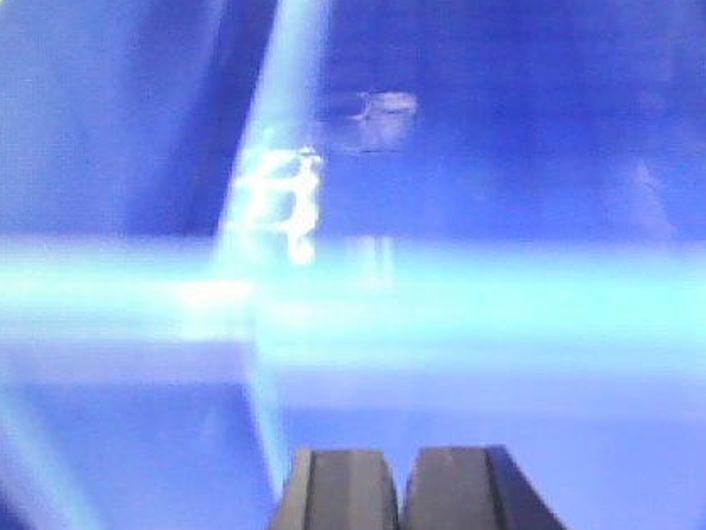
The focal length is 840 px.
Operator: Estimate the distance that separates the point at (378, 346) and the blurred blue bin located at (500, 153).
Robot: approximately 316 mm
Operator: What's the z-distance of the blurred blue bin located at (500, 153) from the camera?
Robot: approximately 479 mm
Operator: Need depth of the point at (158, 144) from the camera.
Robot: approximately 408 mm
